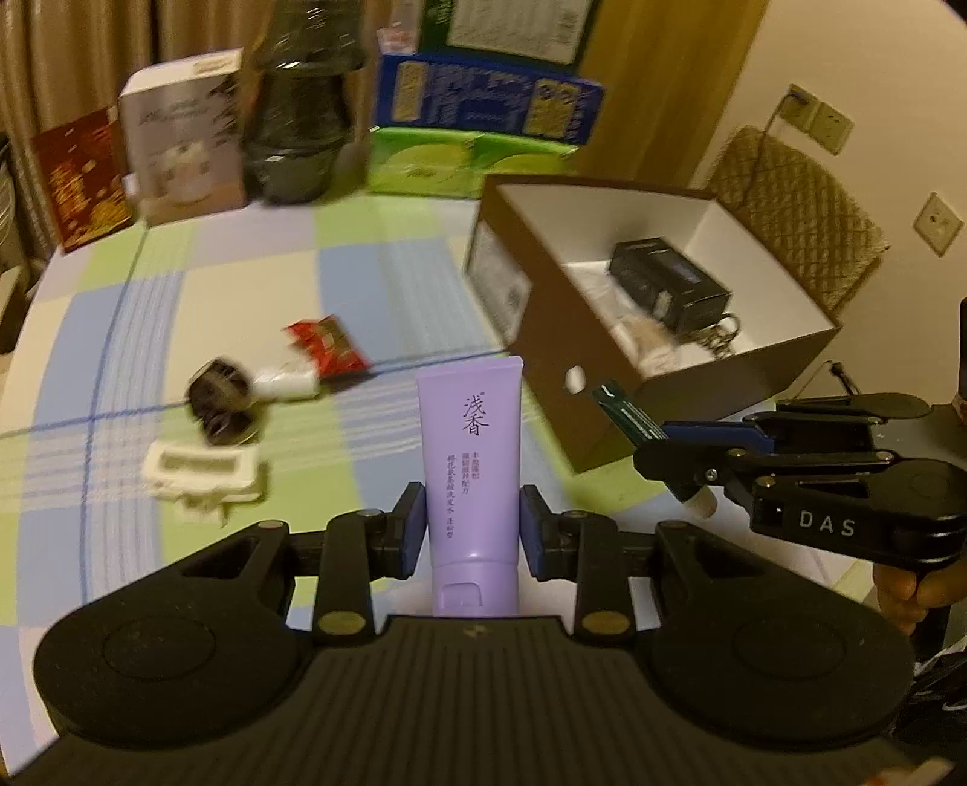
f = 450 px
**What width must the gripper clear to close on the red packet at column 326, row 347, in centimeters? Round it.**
My estimate is 4 centimeters.

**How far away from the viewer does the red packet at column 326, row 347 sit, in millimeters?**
Around 332 millimeters.

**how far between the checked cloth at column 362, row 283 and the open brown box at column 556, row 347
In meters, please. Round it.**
0.21 meters or so.

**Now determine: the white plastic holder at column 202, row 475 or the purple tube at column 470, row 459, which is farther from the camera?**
The white plastic holder is the more distant one.

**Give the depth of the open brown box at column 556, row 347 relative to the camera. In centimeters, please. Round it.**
The open brown box at column 556, row 347 sits about 33 centimeters away.

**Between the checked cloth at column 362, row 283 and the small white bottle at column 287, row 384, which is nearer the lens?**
That's the small white bottle.

